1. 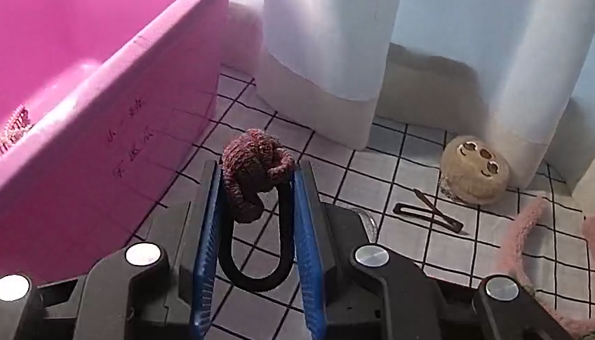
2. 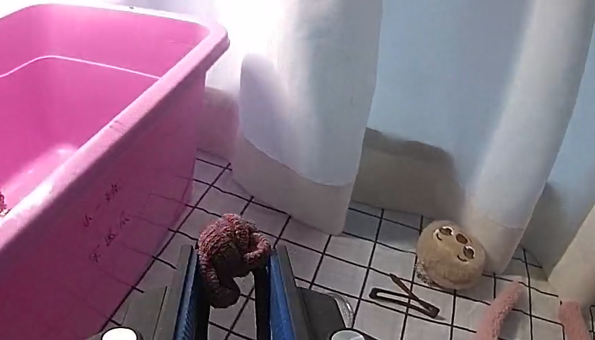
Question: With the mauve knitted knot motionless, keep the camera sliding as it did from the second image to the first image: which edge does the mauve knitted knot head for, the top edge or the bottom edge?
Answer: the top edge

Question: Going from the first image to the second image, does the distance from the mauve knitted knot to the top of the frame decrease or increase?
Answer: increase

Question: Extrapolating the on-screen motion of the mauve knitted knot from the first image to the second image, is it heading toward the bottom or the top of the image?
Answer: the bottom

